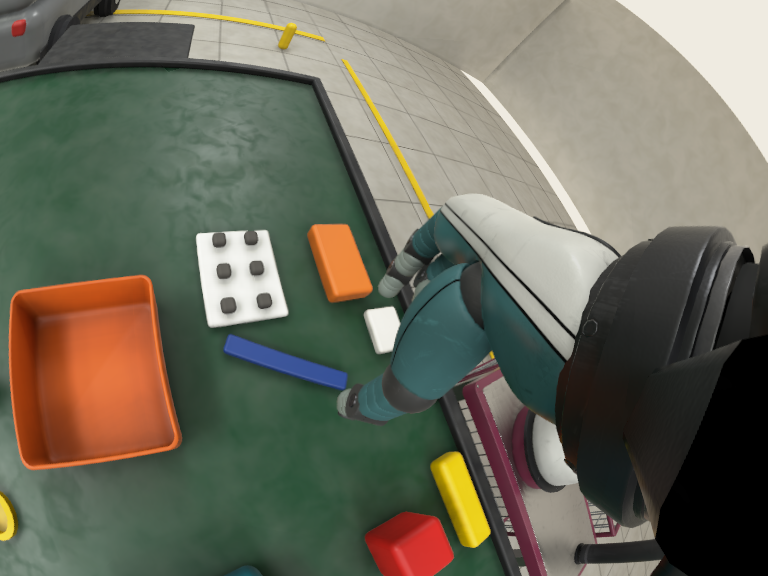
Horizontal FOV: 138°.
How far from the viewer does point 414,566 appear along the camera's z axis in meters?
0.192

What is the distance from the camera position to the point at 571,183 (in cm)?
493.0

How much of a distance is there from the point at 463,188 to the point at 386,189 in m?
0.932

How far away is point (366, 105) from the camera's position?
2447 millimetres

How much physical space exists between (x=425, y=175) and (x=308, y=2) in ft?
12.282

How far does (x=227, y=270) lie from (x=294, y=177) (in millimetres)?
179

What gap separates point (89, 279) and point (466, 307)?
1.024ft

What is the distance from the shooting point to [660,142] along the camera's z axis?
3449 mm

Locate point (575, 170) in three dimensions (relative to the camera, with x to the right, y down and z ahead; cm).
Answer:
(348.0, -213.5, 481.8)

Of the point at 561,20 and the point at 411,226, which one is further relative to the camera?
the point at 561,20

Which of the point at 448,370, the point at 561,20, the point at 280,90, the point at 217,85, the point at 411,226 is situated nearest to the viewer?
the point at 448,370

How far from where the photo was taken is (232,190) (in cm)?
33.0

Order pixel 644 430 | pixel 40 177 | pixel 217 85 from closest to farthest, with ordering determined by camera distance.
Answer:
pixel 644 430 → pixel 40 177 → pixel 217 85

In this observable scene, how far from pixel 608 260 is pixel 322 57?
3.421 meters

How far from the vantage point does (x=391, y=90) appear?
2.901 metres

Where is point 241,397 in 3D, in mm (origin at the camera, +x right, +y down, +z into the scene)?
(-122, 94, 245)

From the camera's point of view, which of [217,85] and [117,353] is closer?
[117,353]

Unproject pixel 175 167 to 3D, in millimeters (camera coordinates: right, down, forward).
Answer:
(-243, -140, 299)

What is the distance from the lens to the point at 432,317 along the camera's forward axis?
0.092m

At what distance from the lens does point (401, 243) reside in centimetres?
184.0

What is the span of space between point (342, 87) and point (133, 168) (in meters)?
2.684

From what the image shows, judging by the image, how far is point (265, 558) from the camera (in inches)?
7.26
